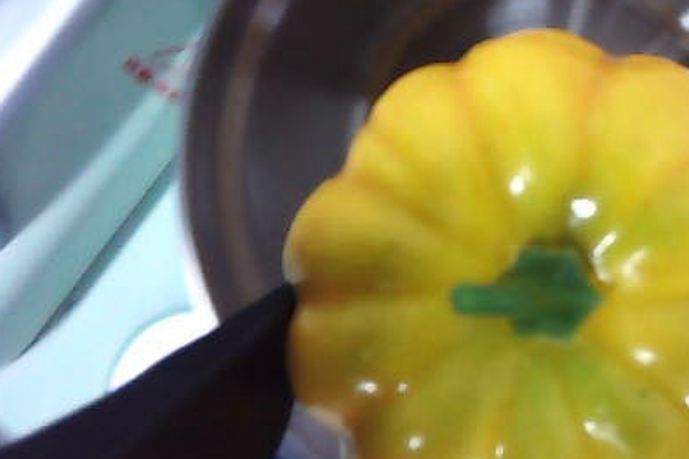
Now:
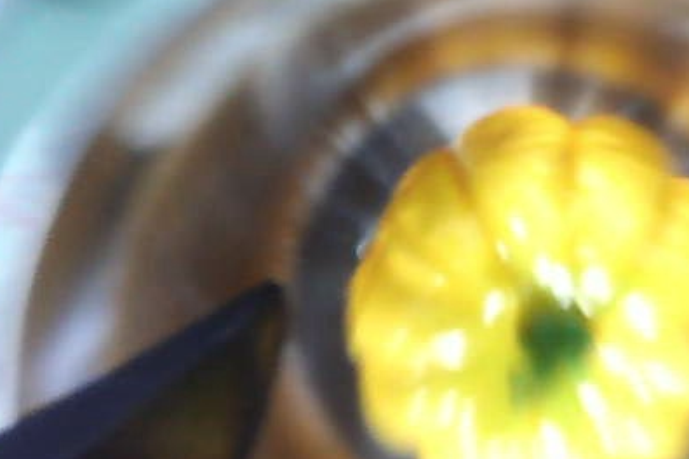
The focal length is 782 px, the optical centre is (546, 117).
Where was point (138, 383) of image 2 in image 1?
on the gripper
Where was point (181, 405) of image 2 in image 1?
on the gripper
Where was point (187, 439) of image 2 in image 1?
on the gripper
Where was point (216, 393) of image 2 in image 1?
on the gripper
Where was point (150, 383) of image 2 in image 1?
on the gripper
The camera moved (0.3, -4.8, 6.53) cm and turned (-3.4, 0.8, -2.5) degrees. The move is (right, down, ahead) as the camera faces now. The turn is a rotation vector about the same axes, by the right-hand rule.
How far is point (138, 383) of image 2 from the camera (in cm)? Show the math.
In image 1: it moves with the camera, so can't triangulate
Estimated depth ≈ 9.0 cm
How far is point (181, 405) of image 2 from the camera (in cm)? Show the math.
In image 1: it moves with the camera, so can't triangulate
Estimated depth ≈ 9.3 cm
